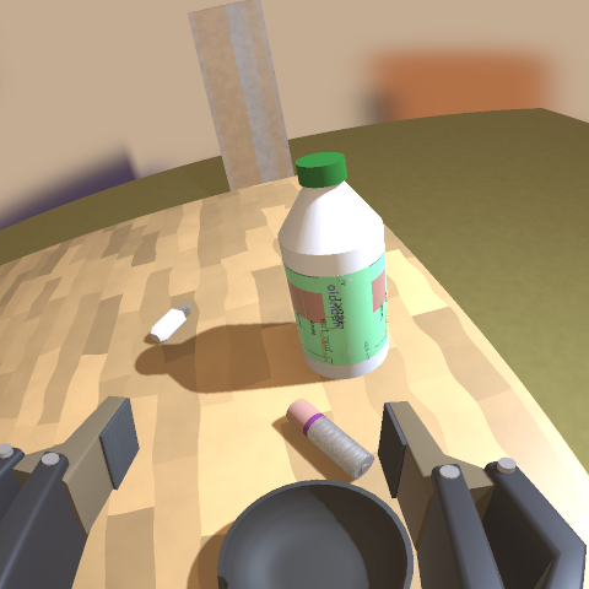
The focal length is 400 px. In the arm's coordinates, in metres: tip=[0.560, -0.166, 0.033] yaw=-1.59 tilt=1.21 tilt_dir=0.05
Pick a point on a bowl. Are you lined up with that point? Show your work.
Bowl: pixel (317, 541)
Spot straight below the gripper: (309, 548)
Offset right in the image ≈ 0.005 m
Offset up in the image ≈ 0.003 m
Image right, in the arm's axes = (cos(yaw), sin(yaw)) = (cos(-1.59), sin(-1.59)) = (-0.019, -1.000)
Image up, in the arm's axes = (-sin(yaw), cos(yaw)) = (1.000, -0.019)
Move = offset right · image right + offset up · image up = 0.005 · (-0.019, -1.000) + 0.003 · (1.000, -0.019) = (0.003, -0.005) m
New position = tip + move = (0.560, -0.166) + (0.003, -0.005) = (0.563, -0.171) m
Distance to move = √(0.003² + (-0.005)²) = 0.006 m
Lined up (within 0.02 m)? 0.006 < 0.02, so yes
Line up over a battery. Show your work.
Battery: pixel (330, 438)
Spot straight below the gripper: (309, 548)
Offset right in the image ≈ 0.018 m
Offset up in the image ≈ 0.064 m
Image right, in the arm's axes = (cos(yaw), sin(yaw)) = (cos(-1.59), sin(-1.59)) = (-0.019, -1.000)
Image up, in the arm's axes = (-sin(yaw), cos(yaw)) = (1.000, -0.019)
Move = offset right · image right + offset up · image up = 0.018 · (-0.019, -1.000) + 0.064 · (1.000, -0.019) = (0.064, -0.019) m
New position = tip + move = (0.560, -0.166) + (0.064, -0.019) = (0.624, -0.185) m
Distance to move = √(0.064² + (-0.019)²) = 0.067 m
Lined up before the move (within 0.02 m)? 0.067 ≥ 0.02, so no
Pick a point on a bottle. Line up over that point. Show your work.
Bottle: pixel (335, 271)
Spot straight below the gripper: (309, 548)
Offset right in the image ≈ 0.034 m
Offset up in the image ≈ 0.127 m
Image right, in the arm's axes = (cos(yaw), sin(yaw)) = (cos(-1.59), sin(-1.59)) = (-0.019, -1.000)
Image up, in the arm's axes = (-sin(yaw), cos(yaw)) = (1.000, -0.019)
Move = offset right · image right + offset up · image up = 0.034 · (-0.019, -1.000) + 0.127 · (1.000, -0.019) = (0.126, -0.036) m
New position = tip + move = (0.560, -0.166) + (0.126, -0.036) = (0.686, -0.202) m
Distance to move = √(0.126² + (-0.036)²) = 0.131 m
Lined up before the move (within 0.02 m)? 0.131 ≥ 0.02, so no
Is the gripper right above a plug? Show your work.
Plug: pixel (171, 323)
Spot straight below the gripper: (309, 548)
Offset right in the image ≈ -0.123 m
Offset up in the image ≈ 0.211 m
Image right, in the arm's axes = (cos(yaw), sin(yaw)) = (cos(-1.59), sin(-1.59)) = (-0.019, -1.000)
Image up, in the arm's axes = (-sin(yaw), cos(yaw)) = (1.000, -0.019)
Move = offset right · image right + offset up · image up = -0.123 · (-0.019, -1.000) + 0.211 · (1.000, -0.019) = (0.213, 0.119) m
New position = tip + move = (0.560, -0.166) + (0.213, 0.119) = (0.773, -0.047) m
Distance to move = √(0.213² + 0.119²) = 0.244 m
Lined up (within 0.02 m)? 0.244 ≥ 0.02, so no
